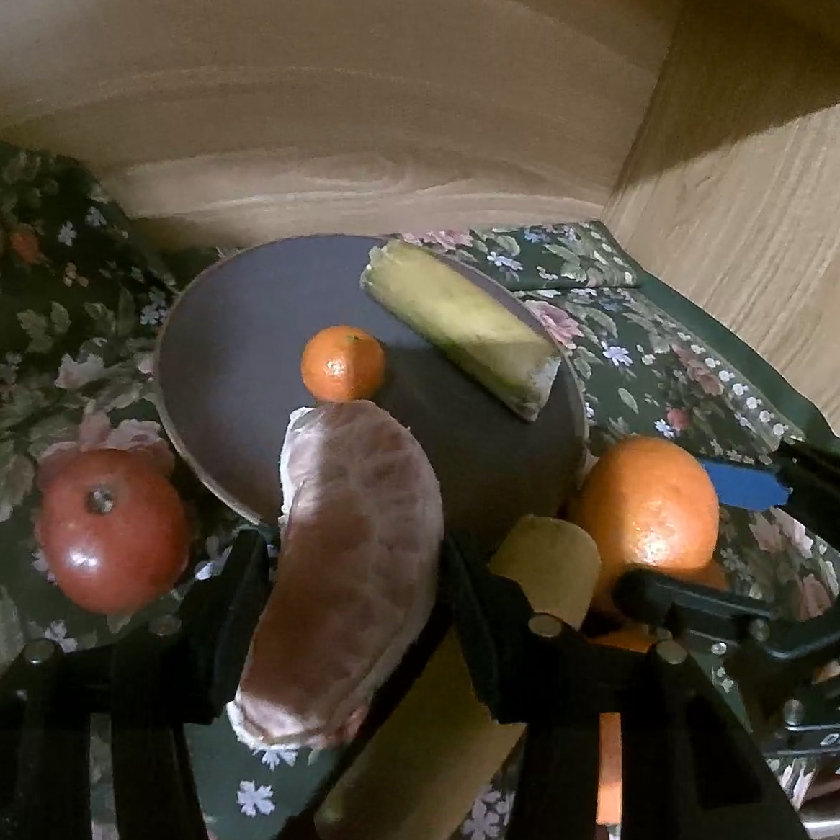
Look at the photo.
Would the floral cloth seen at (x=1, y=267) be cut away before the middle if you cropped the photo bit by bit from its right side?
no
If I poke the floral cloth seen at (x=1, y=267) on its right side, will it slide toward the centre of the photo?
no
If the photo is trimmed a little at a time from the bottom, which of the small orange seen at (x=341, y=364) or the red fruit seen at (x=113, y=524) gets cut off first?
the red fruit
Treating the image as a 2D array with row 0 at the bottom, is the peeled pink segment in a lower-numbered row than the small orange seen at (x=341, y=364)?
yes
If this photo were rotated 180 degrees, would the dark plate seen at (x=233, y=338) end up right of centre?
yes
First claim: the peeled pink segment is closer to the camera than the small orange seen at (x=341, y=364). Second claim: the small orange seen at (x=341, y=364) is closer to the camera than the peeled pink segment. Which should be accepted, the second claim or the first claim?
the first claim
